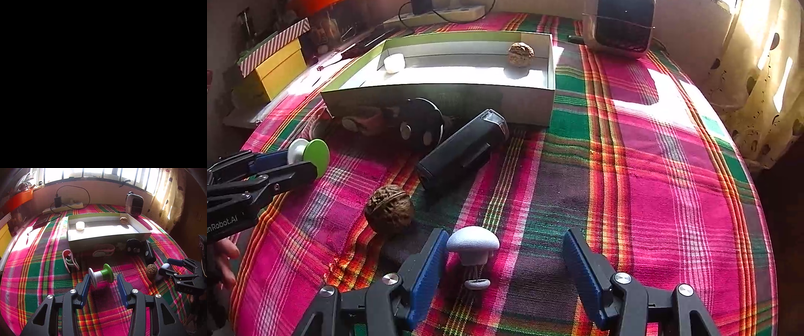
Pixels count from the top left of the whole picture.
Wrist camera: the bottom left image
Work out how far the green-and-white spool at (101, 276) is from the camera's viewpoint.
That's 11.3 cm.

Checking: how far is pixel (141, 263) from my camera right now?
17.3 cm or so.

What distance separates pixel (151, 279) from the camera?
I'd estimate 14.5 cm.

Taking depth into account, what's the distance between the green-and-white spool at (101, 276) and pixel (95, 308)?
The distance is about 5.3 cm.

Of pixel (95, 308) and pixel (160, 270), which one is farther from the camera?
It would be pixel (160, 270).

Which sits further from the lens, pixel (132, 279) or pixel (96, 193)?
Probably pixel (96, 193).

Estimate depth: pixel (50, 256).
The depth is 15.5 cm.

